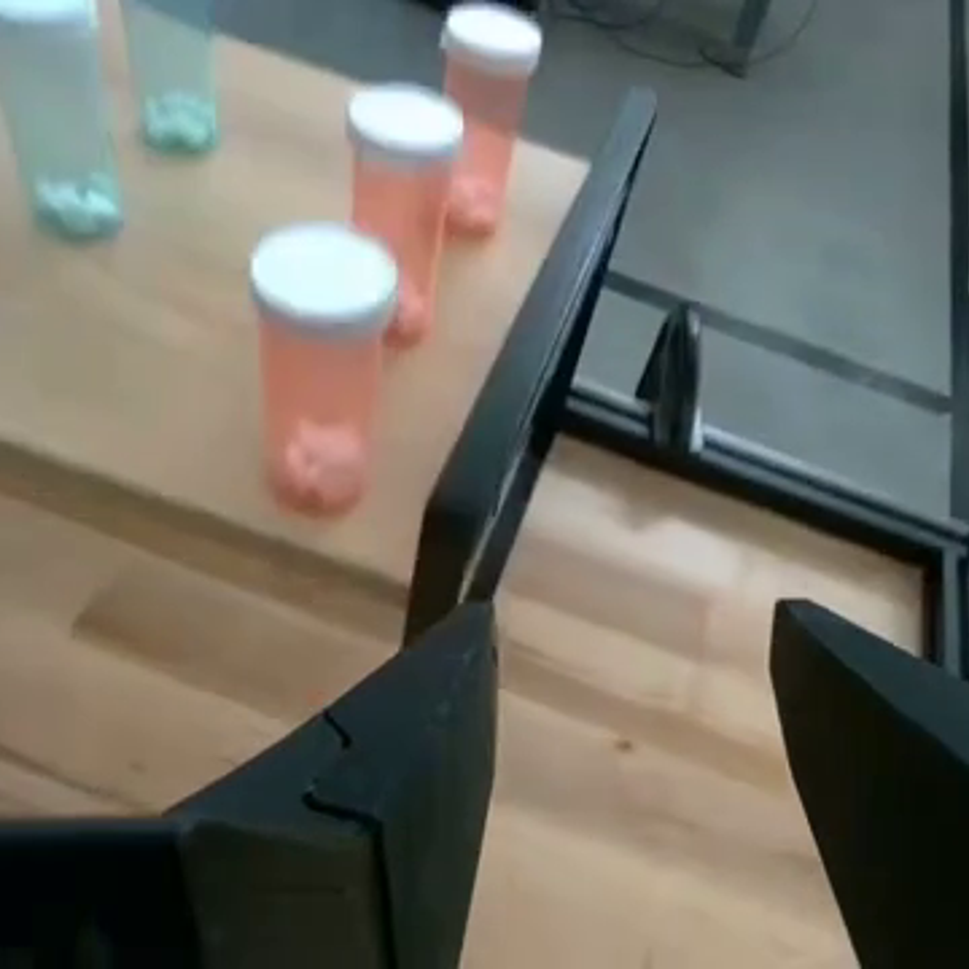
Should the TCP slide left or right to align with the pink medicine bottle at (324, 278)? left
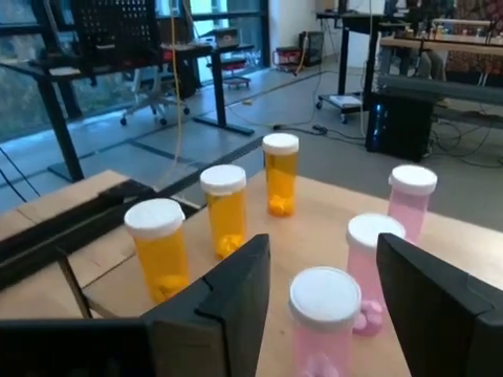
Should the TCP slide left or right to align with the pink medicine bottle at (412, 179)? right
